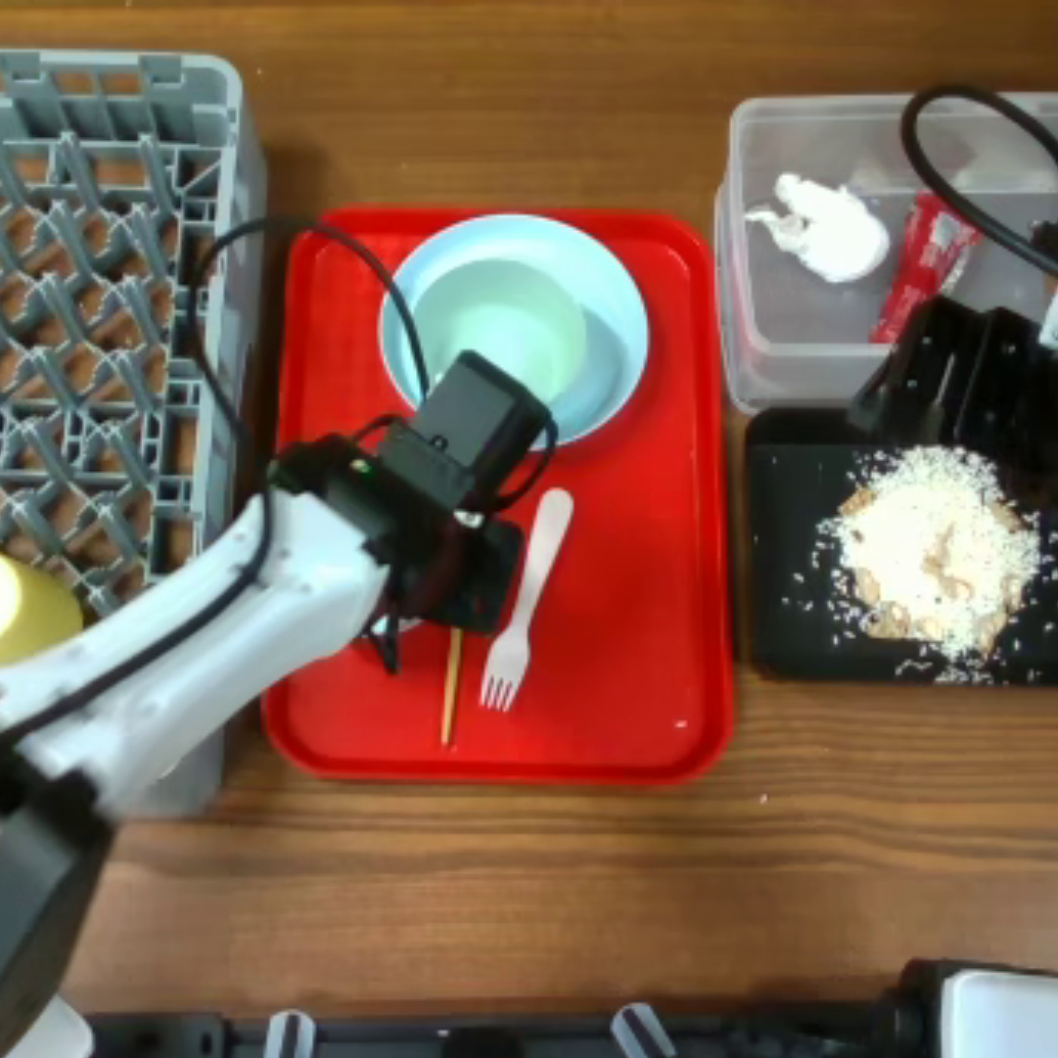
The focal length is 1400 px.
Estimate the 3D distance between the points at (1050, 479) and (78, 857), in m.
0.45
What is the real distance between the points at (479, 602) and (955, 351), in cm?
27.4
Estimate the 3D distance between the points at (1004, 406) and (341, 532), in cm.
29.7
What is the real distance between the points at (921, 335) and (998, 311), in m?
0.03
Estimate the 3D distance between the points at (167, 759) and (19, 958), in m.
0.09
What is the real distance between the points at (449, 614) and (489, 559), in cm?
3.7
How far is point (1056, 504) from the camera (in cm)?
63.7
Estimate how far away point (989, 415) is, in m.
0.61
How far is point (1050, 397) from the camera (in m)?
0.59
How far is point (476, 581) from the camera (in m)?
0.77
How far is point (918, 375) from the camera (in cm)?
62.8
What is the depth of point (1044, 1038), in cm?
58.2
